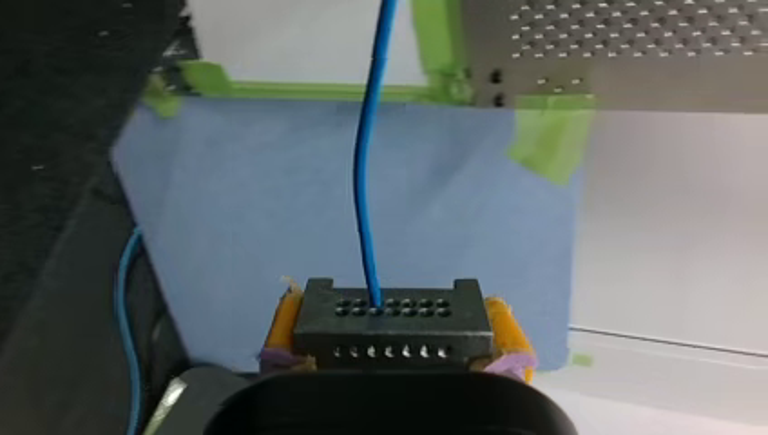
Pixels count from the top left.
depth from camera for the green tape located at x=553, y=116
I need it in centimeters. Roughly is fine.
approximately 53 cm
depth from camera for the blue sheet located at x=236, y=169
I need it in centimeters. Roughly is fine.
approximately 77 cm
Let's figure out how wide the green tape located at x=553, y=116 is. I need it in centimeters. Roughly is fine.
approximately 7 cm
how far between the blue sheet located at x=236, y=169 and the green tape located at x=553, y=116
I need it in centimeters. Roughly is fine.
approximately 44 cm
